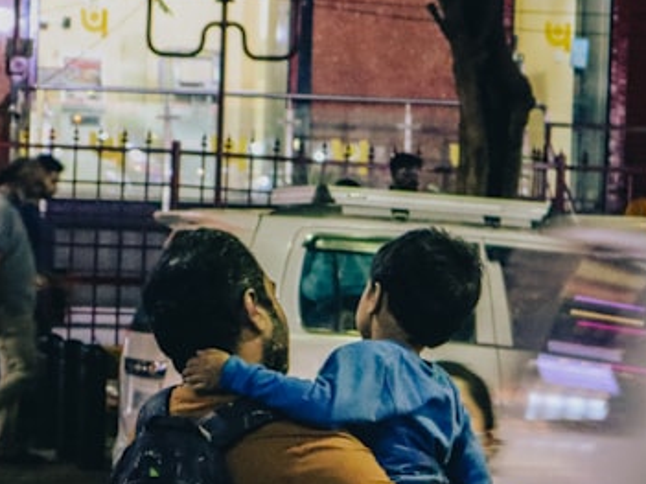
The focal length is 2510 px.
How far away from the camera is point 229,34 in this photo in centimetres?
2412

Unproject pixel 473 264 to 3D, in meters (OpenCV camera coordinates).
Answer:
(0.29, 0.04, 4.87)

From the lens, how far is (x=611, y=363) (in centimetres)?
743

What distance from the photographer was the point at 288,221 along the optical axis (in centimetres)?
1294

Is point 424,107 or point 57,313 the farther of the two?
point 424,107

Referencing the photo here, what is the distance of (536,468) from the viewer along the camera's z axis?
744 cm

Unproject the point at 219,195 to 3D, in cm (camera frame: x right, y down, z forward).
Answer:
(-86, -39, 2106)

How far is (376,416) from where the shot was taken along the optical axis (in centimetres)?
441

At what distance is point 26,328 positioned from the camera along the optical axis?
15696 millimetres

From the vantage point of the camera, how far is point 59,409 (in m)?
16.2

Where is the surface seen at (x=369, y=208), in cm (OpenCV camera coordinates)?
(24, -17, 1327)

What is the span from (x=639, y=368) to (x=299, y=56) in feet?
54.5

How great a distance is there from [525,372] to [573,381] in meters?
0.51

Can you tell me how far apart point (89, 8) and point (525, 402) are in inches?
629

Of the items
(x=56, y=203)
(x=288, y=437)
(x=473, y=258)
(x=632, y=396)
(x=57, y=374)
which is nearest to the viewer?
(x=288, y=437)

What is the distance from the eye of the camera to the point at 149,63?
23910 mm

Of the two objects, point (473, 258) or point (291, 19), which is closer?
point (473, 258)

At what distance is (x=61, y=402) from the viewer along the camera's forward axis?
16174mm

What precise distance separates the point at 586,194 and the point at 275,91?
11.1ft

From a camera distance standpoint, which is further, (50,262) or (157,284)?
(50,262)

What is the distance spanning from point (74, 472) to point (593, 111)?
10880mm

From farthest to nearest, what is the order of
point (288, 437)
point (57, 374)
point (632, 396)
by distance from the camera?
point (57, 374), point (632, 396), point (288, 437)

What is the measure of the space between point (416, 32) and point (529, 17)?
1670 mm
